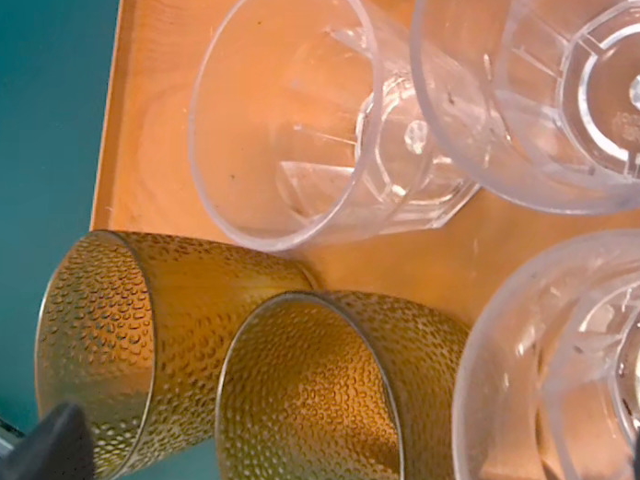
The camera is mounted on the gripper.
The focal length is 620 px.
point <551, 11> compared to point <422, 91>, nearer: Point <422, 91>
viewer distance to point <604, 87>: 0.21 m
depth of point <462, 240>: 0.25 m
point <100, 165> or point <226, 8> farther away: Point <100, 165>
